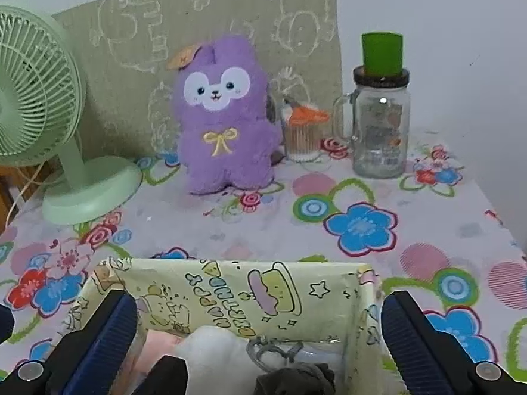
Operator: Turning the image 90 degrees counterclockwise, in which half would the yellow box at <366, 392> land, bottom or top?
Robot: top
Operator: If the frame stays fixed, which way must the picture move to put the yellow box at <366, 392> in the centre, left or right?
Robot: left
